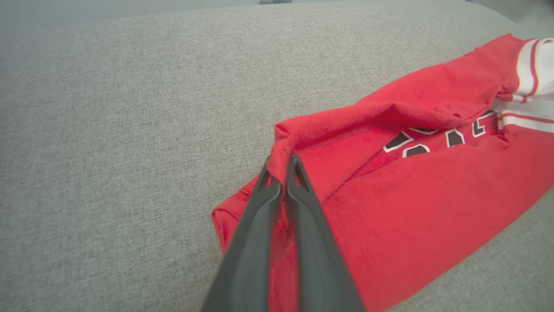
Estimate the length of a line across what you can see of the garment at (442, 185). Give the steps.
Real size ≈ 15.6 cm
Edge pixels: (400, 78), (469, 254)
Size in the image = √((469 - 400)² + (254 - 78)²) = 189 px
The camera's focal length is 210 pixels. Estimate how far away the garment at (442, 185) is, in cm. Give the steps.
Distance from the camera = focal length · real size / size in the image = 210 · 15.6 / 189 = 17.3 cm
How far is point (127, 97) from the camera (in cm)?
17.0
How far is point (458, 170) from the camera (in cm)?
16.7
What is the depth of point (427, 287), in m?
0.13
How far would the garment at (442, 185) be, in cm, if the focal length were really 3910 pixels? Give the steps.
Distance from the camera = focal length · real size / size in the image = 3910 · 15.6 / 189 = 322.7 cm
